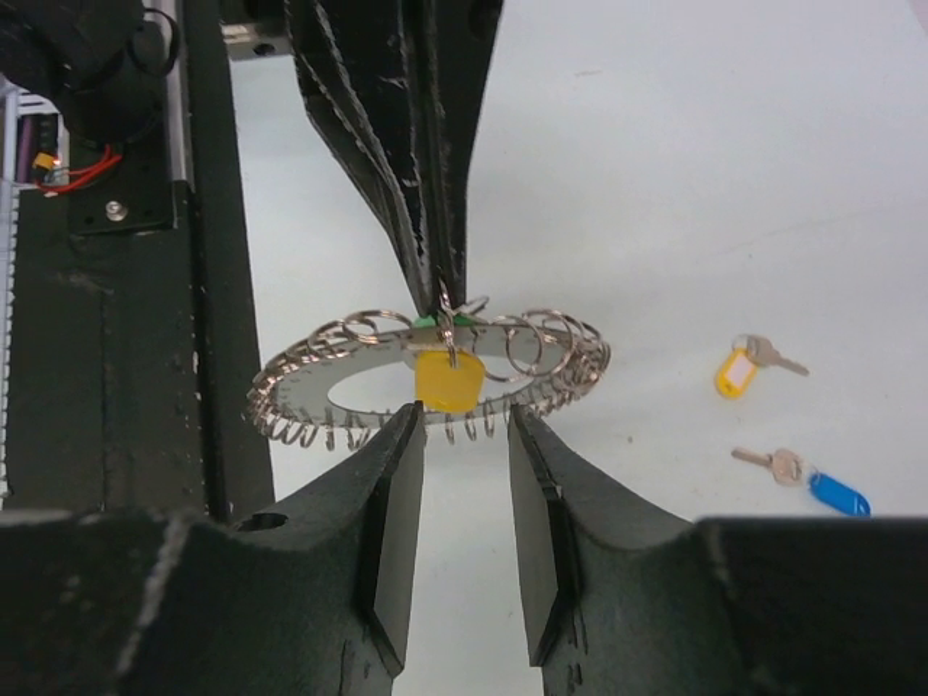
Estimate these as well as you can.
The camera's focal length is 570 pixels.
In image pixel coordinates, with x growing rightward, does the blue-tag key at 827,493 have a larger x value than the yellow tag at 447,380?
yes
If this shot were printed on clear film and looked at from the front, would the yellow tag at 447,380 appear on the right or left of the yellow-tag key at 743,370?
left
